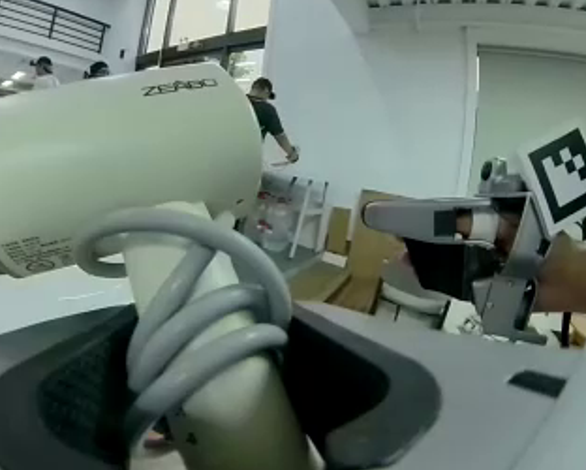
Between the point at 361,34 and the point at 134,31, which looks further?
the point at 134,31

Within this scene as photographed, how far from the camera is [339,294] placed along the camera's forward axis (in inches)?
98.16

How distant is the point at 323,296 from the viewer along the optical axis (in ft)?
7.267

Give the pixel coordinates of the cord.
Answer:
(205, 318)

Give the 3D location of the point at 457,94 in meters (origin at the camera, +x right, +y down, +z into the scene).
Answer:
(1.589, -1.185, 2.384)

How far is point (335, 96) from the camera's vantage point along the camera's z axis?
2.842 m

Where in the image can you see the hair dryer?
(106,183)

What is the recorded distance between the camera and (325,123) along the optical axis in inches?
115.80

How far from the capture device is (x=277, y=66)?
302.0 centimetres

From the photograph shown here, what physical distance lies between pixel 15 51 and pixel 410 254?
21.801ft

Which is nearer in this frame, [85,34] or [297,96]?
[297,96]

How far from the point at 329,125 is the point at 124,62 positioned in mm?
4767

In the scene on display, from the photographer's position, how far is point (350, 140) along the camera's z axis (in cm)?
287.8

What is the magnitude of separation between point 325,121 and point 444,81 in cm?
123.6

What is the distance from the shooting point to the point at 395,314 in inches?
95.54

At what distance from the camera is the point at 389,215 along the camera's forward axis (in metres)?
0.247

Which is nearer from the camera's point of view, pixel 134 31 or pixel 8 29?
pixel 8 29

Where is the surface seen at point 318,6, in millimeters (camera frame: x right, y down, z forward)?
(451, -2558, 2667)

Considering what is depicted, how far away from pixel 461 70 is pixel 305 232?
216.5 cm
